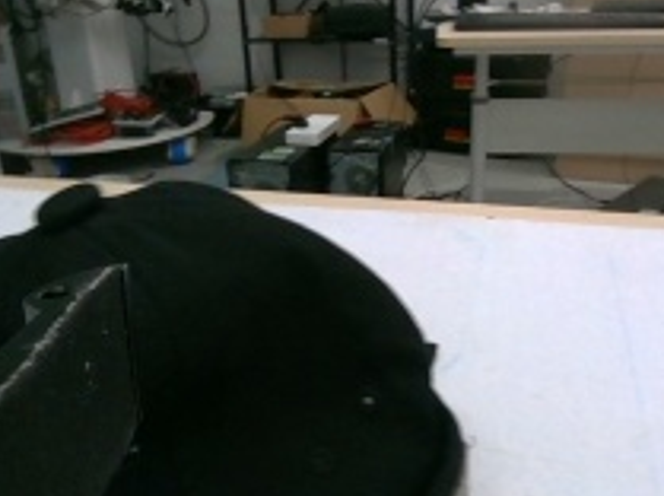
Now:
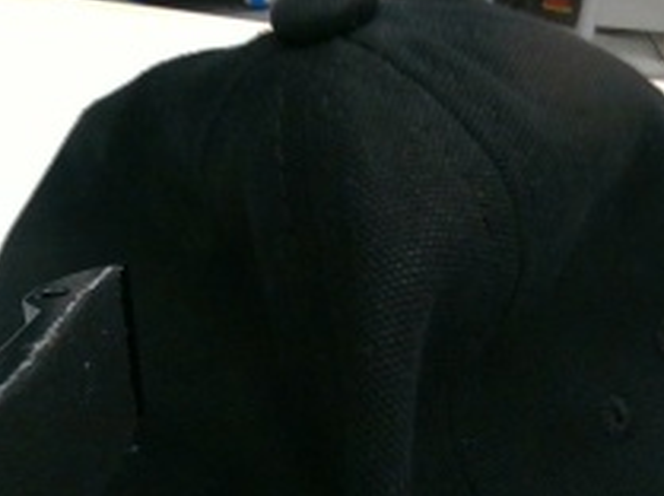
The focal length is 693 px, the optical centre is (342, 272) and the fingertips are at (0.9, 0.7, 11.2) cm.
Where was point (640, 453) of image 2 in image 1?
[342, 485]
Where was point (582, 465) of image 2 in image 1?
out of view
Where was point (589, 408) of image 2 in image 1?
[298, 456]
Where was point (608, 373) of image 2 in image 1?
[315, 430]
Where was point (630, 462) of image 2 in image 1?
[333, 492]
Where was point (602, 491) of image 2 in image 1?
out of view
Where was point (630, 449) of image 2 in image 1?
[334, 483]
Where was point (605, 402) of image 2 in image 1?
[313, 451]
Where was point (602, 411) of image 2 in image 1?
[310, 458]
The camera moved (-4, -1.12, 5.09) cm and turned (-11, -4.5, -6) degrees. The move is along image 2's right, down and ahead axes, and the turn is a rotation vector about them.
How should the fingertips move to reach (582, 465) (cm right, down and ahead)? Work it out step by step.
Match in image 1: out of view, so can't triangulate
Depth by eye ≈ 11.9 cm
Right of the camera = (x - centre x) × depth / focal length = (582 - 342) × 11.9 / 693 = 4.1 cm
Down from the camera = (y - centre y) × depth / focal length = (465 - 272) × 11.9 / 693 = 3.3 cm
Offset = (right, down, depth) - fingertips = (4.1, 3.3, 11.9) - (0.9, 0.7, 11.2) = (3.2, 2.6, 0.7) cm
Between the fingers? no
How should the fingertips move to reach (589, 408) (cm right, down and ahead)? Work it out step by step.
Match in image 1: (298, 456)
Lens distortion: small
With the camera's turn undone = (298, 456) rotated by (11, 4.5, 6) degrees = (342, 316)
Shift in x = 342 - 589 = -247 px
Pixels from centre = 342 - 342 = 0 px
Depth = (focal length × move right - pixels from centre × move ahead) / shift = (693 × (-4) - 0 × 5.09) / (-247) = (-2772 - 0) / (-247) = -2772 / (-247) = 11.2 cm
Right of the camera = (x - centre x) × depth / focal length = (589 - 342) × 11.2 / 693 = 4.0 cm
Down from the camera = (y - centre y) × depth / focal length = (408 - 272) × 11.2 / 693 = 2.2 cm
Offset = (right, down, depth) - fingertips = (4.0, 2.2, 11.2) - (0.9, 0.7, 11.2) = (3.1, 1.5, 0.0) cm
Between the fingers? maybe
